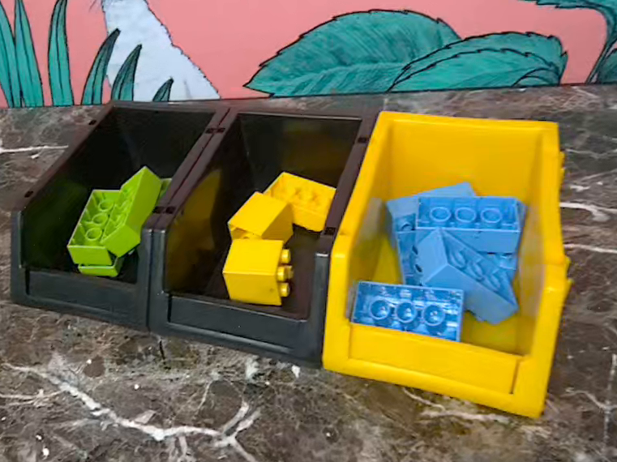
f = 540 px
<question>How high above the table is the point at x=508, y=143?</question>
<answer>Roughly 0.068 meters</answer>
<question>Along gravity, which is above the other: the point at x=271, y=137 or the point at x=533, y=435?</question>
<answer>The point at x=271, y=137</answer>
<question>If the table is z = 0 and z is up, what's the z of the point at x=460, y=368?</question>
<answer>Roughly 0.038 meters</answer>
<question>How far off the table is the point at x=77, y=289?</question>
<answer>Roughly 0.039 meters</answer>
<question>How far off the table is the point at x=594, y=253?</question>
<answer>Roughly 0.000 meters</answer>
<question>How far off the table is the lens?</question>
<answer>Roughly 0.305 meters</answer>
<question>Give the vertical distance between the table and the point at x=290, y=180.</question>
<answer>Roughly 0.026 meters</answer>
